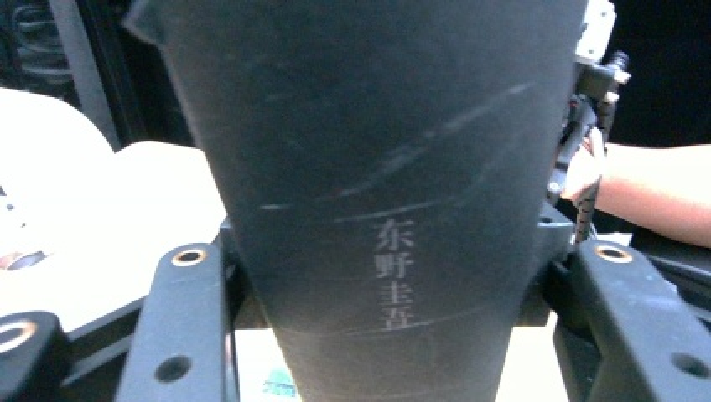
Which lies at a shorter distance from the camera: the surface at column 302, row 116 or the surface at column 259, row 273? surface at column 302, row 116
Can you estimate how far the surface at column 259, row 273 is from the surface at column 302, row 116 (m)? 0.035
Please tell me whether the surface at column 140, row 275 or the surface at column 606, row 76 is farther from the camera. surface at column 140, row 275
Which is nearer to the camera, would you say: the surface at column 74, row 344 or the surface at column 54, row 166? surface at column 74, row 344
What's the camera's distance to the surface at column 534, row 295 (m)? 0.087
Give the 3D distance separating the surface at column 140, row 275 and the surface at column 606, row 76. (Unit: m) 0.393
